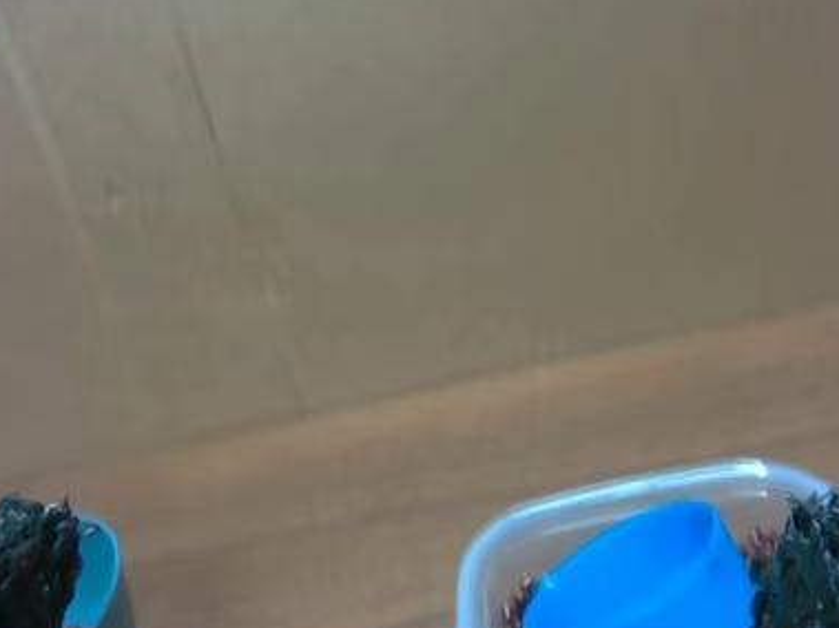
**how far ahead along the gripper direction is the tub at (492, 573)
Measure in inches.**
~6.0 inches

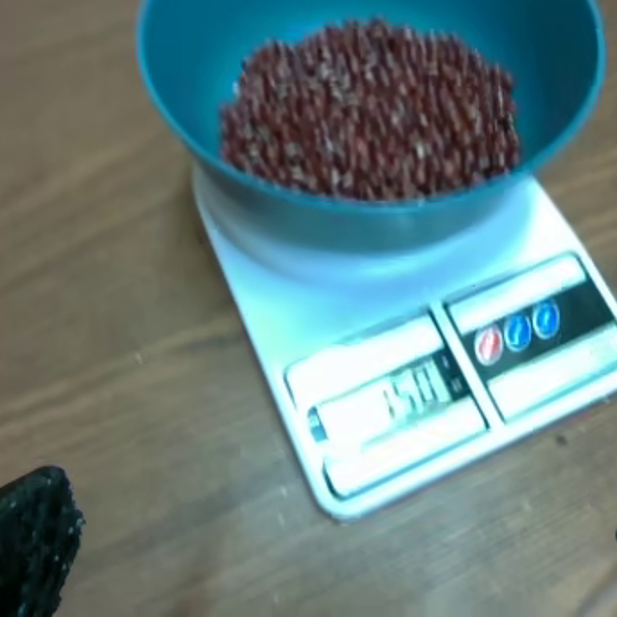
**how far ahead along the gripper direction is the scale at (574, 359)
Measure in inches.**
~5.5 inches

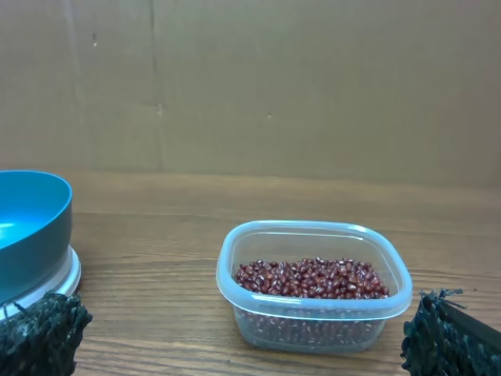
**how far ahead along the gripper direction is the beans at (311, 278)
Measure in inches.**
~7.0 inches

